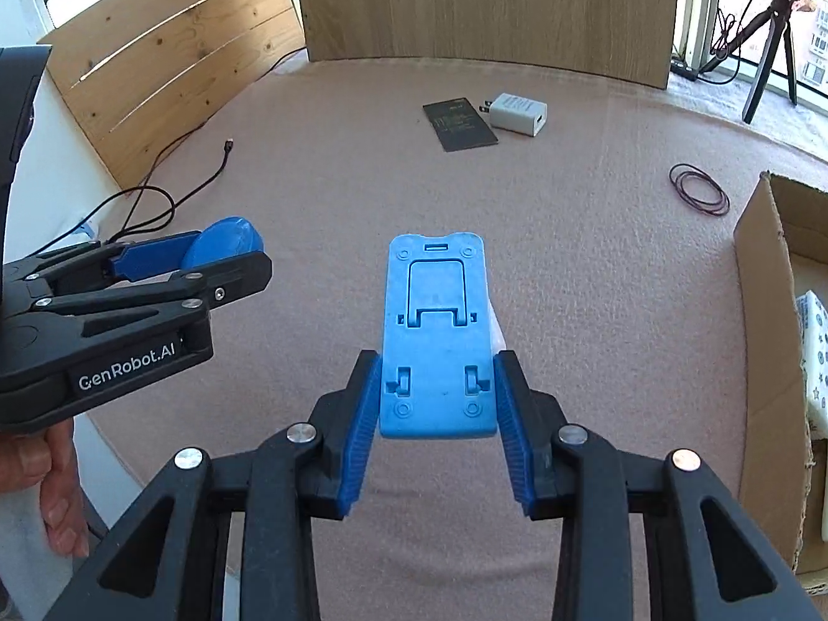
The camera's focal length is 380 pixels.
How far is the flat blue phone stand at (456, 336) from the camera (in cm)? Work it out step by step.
True size ≈ 3.8 cm
Edges: (383, 334), (496, 338)
Size in pixels = √((496 - 383)² + (338 - 334)²) = 113 px
Depth = focal length · true size / size in pixels = 380 · 3.8 / 113 = 12.8 cm
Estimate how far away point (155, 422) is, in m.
0.207
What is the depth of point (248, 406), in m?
0.210
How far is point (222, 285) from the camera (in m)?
0.135
